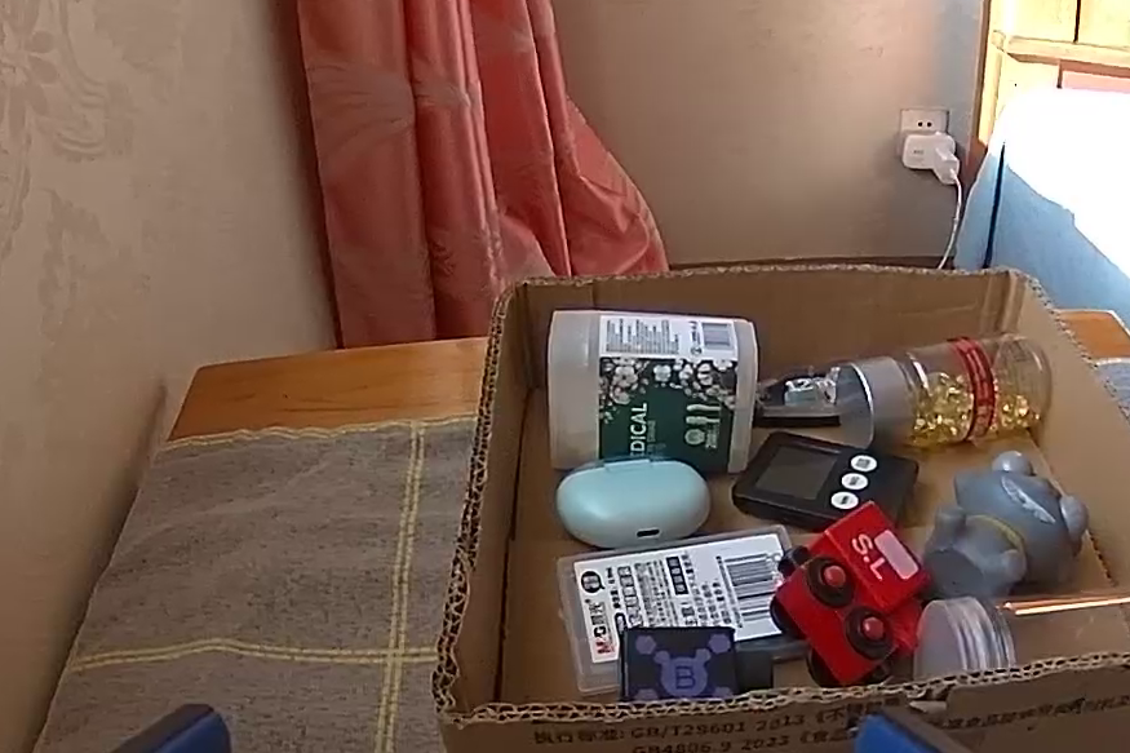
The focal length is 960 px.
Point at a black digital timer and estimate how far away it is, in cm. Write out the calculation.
Location: (801, 478)
Endpoints: (747, 469), (904, 503)
Apparent span = √((904 − 747)² + (503 − 469)²) = 161 px
Real span ≈ 6.6 cm
Depth = focal length × real span ÷ apparent span = 960 × 6.6 ÷ 161 = 39.4 cm
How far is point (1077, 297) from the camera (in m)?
1.071
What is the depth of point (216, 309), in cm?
62.7
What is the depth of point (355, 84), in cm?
82.0
